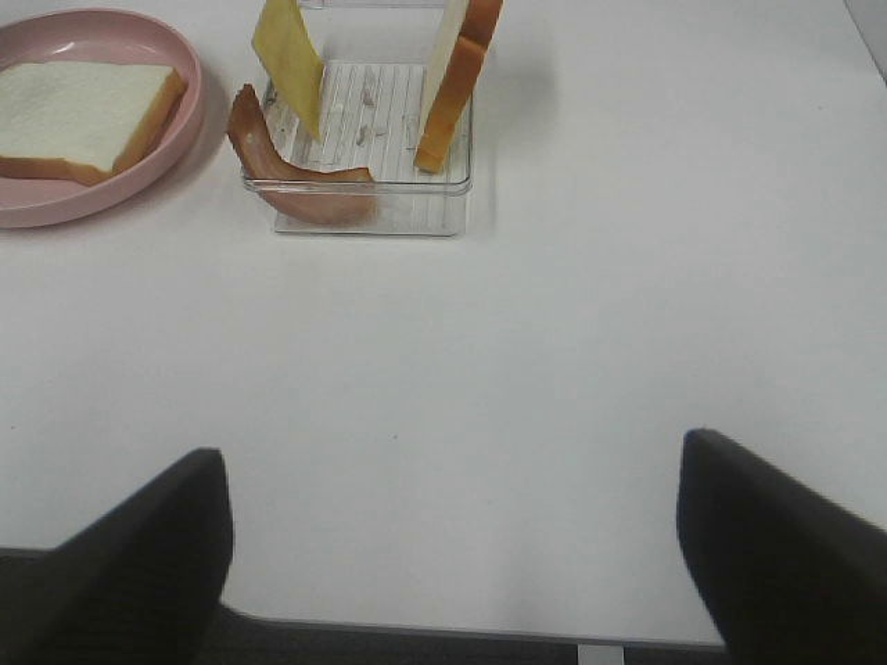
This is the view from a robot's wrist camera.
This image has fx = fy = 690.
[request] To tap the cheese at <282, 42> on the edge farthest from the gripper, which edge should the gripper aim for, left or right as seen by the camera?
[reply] Left.
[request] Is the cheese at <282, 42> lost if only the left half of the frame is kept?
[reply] No.
